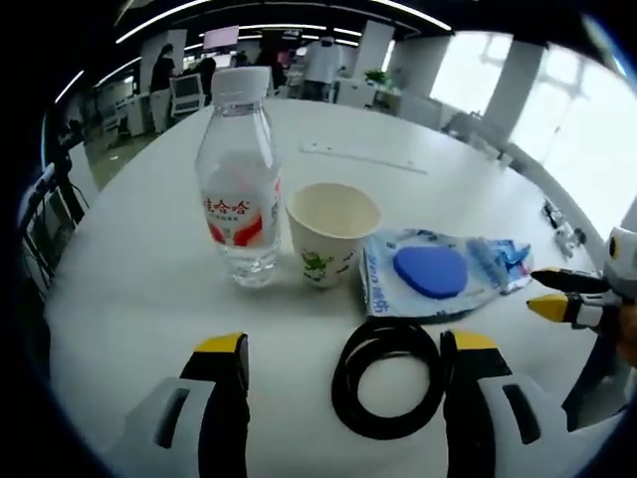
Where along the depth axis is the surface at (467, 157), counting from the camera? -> That's 71.7 cm.
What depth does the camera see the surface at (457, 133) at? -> Somewhere near 166.1 cm.
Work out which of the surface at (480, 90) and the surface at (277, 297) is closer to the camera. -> The surface at (277, 297), by the look of it.
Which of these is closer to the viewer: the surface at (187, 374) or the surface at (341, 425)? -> The surface at (187, 374), I think.
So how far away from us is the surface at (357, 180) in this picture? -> Approximately 35.5 cm.
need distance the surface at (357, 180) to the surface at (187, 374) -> It's about 35.4 cm.
